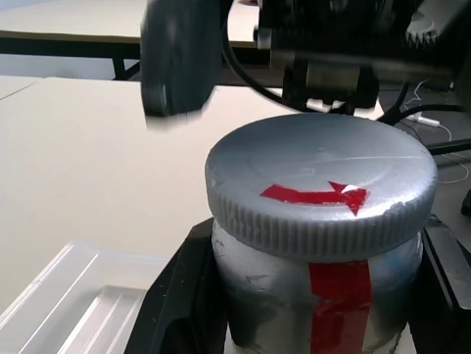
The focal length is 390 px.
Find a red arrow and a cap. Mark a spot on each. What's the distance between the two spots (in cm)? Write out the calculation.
Red arrow: pixel (349, 195), depth ≈ 8.0 cm
Cap: pixel (314, 186), depth ≈ 8.3 cm
Gap in the image plane ≈ 0.7 cm
Depth gap = 8.3 - 8.0 = 0.3 cm
Straight-line distance = √(gap in the image plane² + depth gap²) = √(0.7² + 0.3²) = 0.8 cm
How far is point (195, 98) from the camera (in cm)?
10.4
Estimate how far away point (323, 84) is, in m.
0.15
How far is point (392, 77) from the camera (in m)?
0.15
